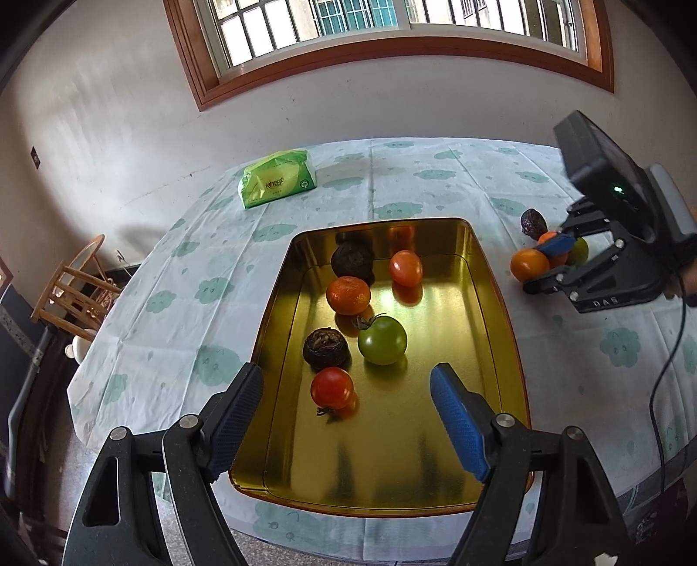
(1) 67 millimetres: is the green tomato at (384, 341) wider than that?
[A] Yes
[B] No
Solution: [B]
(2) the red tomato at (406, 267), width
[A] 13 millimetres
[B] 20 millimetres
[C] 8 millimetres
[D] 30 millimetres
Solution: [D]
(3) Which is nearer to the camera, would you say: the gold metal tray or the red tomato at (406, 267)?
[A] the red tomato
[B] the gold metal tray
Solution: [B]
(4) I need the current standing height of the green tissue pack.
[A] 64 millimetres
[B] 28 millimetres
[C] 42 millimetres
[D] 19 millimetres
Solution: [A]
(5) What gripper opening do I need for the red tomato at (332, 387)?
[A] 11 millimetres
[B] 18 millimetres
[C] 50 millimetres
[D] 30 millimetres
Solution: [D]
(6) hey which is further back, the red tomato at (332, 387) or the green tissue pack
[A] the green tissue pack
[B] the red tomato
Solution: [A]
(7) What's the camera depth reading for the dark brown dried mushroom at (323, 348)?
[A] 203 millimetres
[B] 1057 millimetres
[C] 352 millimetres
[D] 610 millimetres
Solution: [A]
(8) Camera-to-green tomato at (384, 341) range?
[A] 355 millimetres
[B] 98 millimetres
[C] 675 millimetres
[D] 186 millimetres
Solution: [D]
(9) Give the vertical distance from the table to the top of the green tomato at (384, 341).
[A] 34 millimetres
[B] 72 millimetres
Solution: [A]
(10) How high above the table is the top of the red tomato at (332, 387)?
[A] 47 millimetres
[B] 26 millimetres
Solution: [B]
